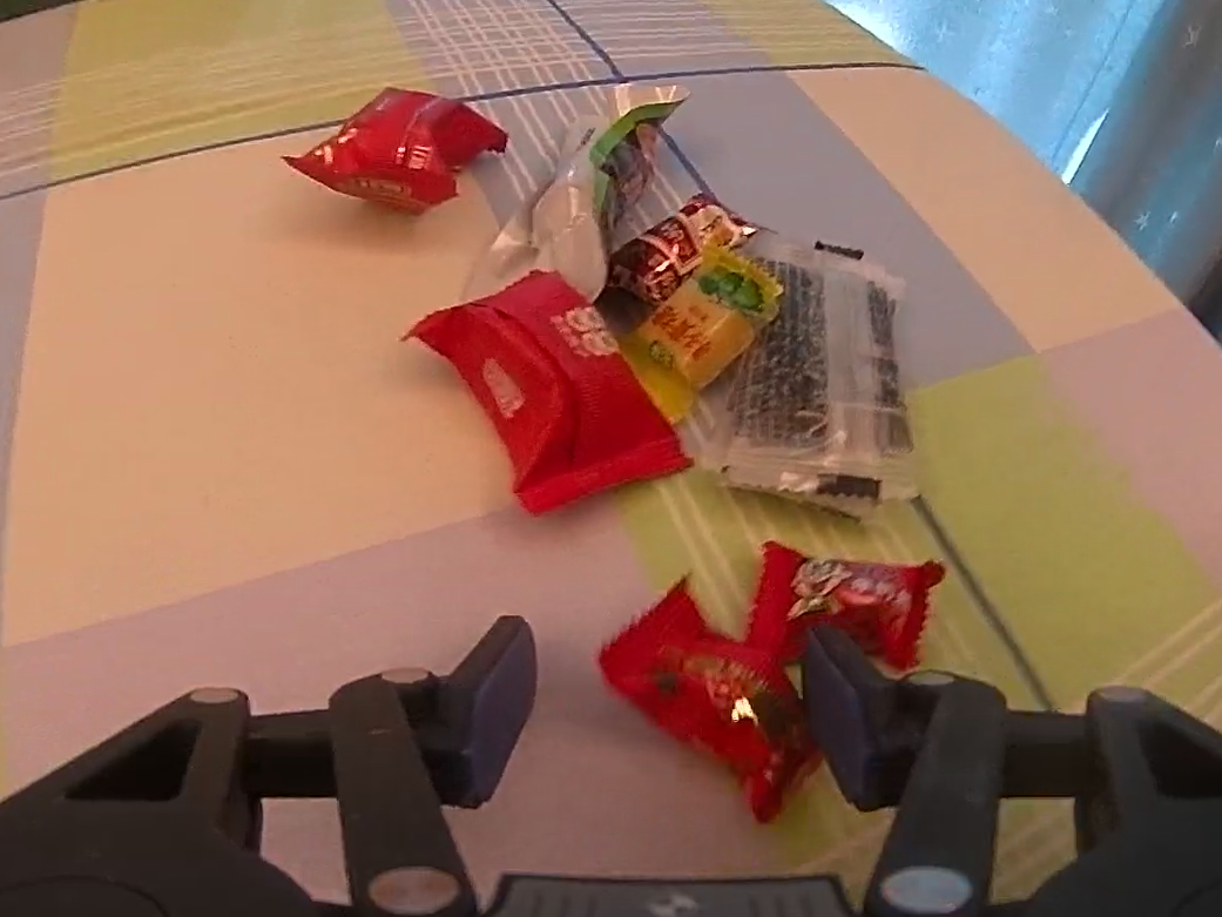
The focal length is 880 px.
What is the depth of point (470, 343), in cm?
20.3
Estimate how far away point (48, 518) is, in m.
0.17
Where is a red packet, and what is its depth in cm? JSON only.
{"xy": [534, 356], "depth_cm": 19.3}
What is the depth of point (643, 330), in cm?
22.5
